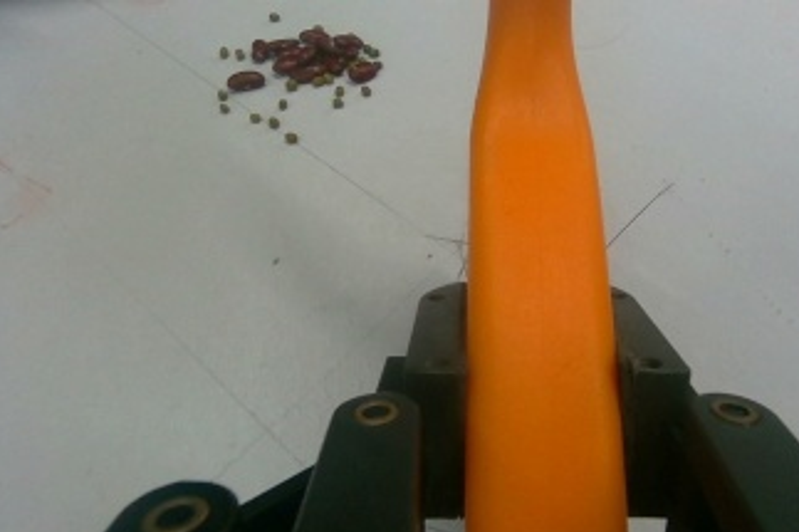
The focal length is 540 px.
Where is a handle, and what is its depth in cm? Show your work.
Position in the image: (540, 248)
Edge pixels: (466, 299), (610, 295)
Span in the image = sqrt((610 - 466)**2 + (299 - 295)**2) = 144 px
Actual span ~ 2.3 cm
Depth = focal length * actual span / span in the image = 540 * 2.3 / 144 = 8.6 cm
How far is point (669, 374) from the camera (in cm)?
7.6
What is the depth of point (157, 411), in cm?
17.8
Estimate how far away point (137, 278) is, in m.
0.205
